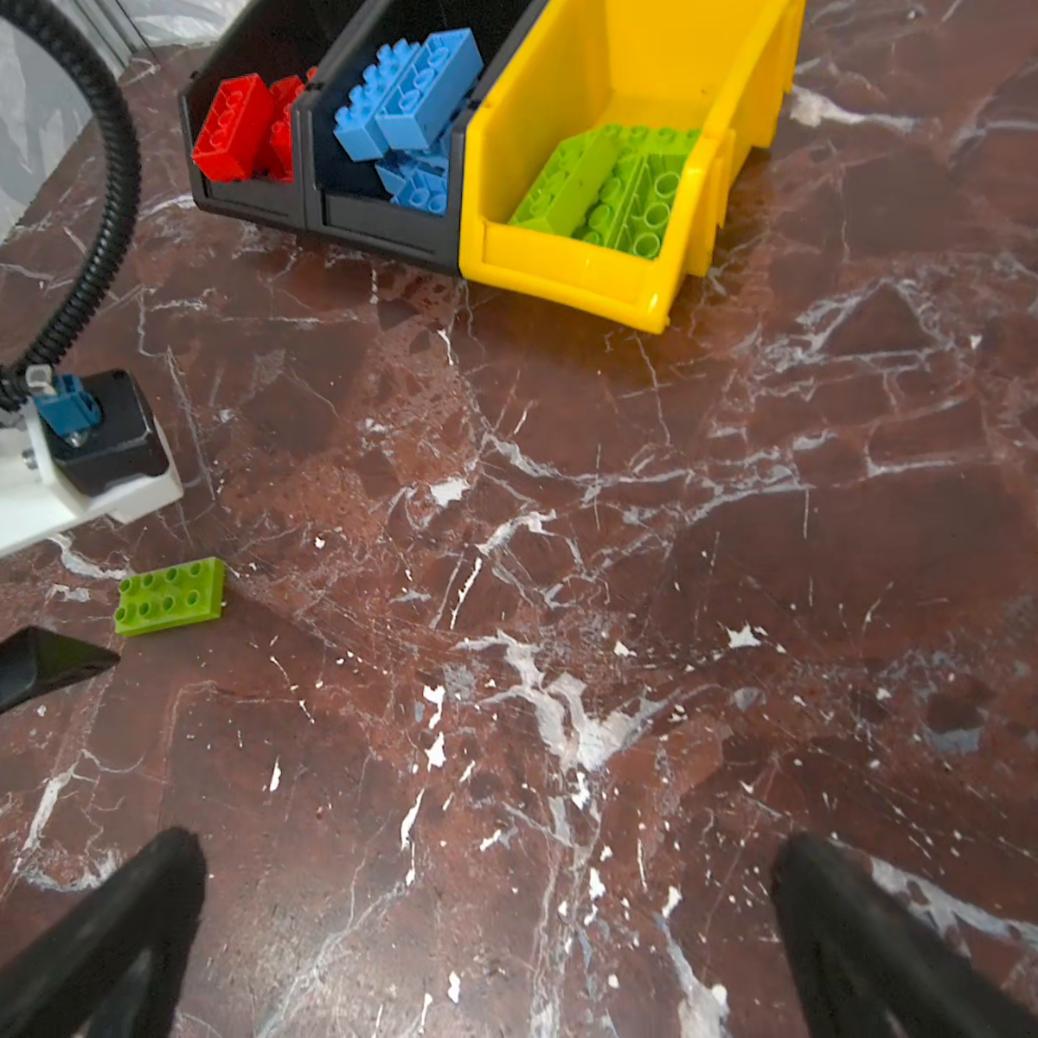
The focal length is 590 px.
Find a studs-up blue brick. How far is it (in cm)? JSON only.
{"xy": [424, 99], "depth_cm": 32.1}
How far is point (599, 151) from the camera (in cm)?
32.3
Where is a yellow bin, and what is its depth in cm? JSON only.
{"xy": [637, 62], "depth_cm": 33.3}
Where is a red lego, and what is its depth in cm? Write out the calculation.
Location: (239, 117)
Opposite edges: (215, 181), (255, 73)
Size in pixels = √((255 - 215)² + (181 - 73)²) = 115 px
Physical size ≈ 7.4 cm
Distance = focal length × physical size / size in pixels = 590 × 7.4 / 115 = 38.0 cm
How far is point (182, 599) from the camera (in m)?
0.327
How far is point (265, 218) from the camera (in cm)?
38.8
